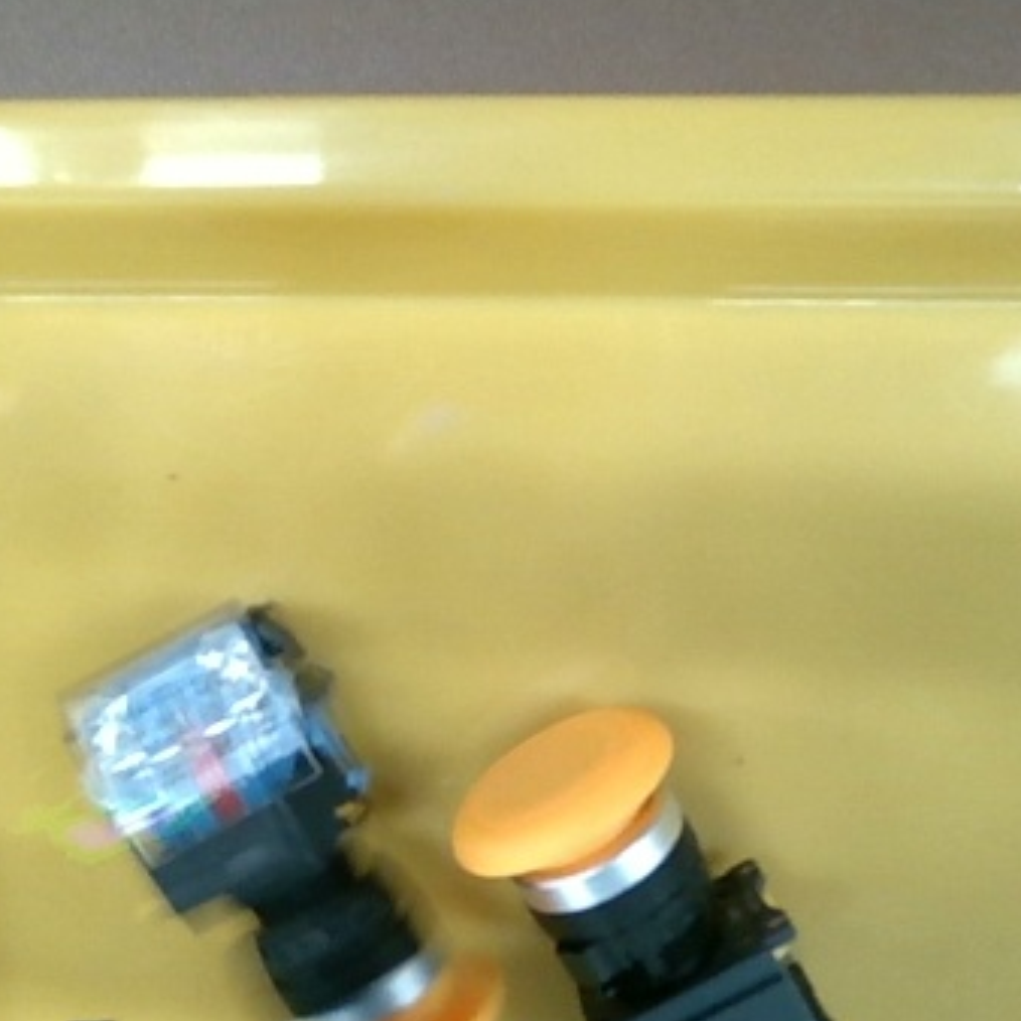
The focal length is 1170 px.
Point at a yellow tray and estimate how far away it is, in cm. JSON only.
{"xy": [898, 445], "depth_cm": 18.8}
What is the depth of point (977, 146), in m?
0.156
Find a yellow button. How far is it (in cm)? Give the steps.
Location: (563, 792)
Edge pixels: (461, 859), (666, 731)
Span in the image = √((666 - 461)² + (859 - 731)²) = 242 px
Actual span ≈ 3.8 cm
Depth = focal length × actual span / span in the image = 1170 × 3.8 / 242 = 18.4 cm
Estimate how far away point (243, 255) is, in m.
0.178
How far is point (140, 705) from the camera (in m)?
0.184
